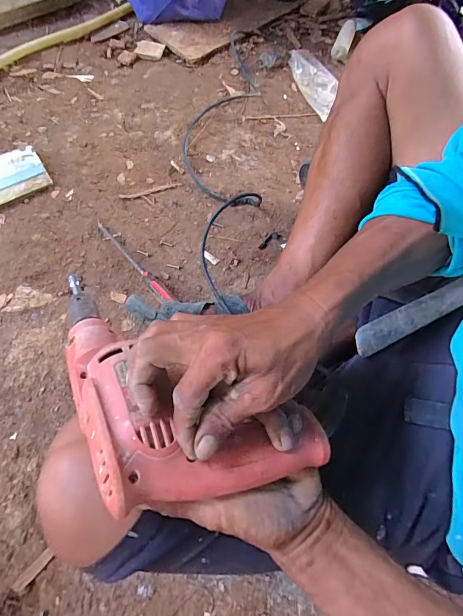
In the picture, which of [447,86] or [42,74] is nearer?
[447,86]

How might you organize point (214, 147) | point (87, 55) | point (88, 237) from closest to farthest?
point (88, 237)
point (214, 147)
point (87, 55)

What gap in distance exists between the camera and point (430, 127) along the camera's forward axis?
44.6 cm

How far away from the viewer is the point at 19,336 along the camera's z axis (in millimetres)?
516

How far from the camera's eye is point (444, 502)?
0.395 m

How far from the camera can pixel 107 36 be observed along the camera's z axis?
738 millimetres

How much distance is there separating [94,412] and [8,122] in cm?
63.4

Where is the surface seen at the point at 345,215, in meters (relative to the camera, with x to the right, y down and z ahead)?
(0.150, -0.128, 0.484)

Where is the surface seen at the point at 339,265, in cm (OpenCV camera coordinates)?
(8.8, -3.9, 30.8)

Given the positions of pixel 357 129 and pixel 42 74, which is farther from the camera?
pixel 42 74

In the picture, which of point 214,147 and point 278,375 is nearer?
point 278,375

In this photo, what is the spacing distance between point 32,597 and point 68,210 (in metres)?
0.503

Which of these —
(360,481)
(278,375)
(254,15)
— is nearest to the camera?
(278,375)

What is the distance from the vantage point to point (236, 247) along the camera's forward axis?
588mm

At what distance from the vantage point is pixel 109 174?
0.610 metres

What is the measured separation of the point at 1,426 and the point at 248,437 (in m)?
0.376

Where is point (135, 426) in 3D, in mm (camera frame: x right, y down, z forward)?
(-70, 81, 276)

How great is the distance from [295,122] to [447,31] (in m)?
0.332

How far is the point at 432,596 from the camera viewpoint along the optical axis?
31.5 centimetres

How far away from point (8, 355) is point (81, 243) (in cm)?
19.4

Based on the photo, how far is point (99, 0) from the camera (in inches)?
30.57

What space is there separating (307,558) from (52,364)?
14.99 inches

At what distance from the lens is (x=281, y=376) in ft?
0.859
